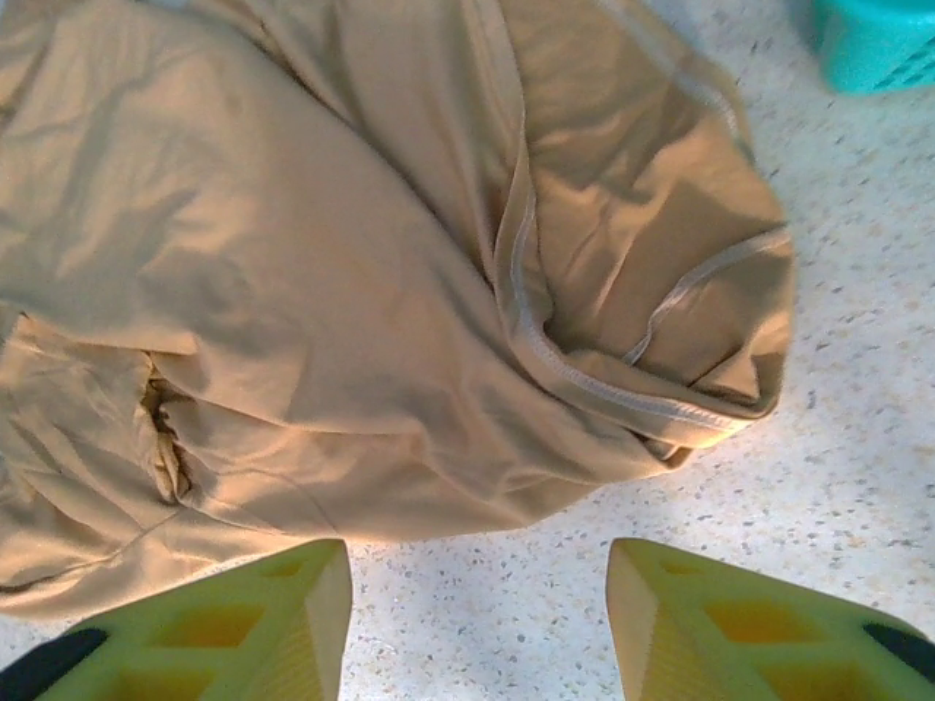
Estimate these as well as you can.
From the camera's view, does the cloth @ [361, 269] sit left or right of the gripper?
left

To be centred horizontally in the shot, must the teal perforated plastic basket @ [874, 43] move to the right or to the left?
left

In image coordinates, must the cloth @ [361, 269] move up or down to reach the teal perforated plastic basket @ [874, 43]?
up

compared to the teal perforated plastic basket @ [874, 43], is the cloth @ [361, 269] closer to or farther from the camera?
farther

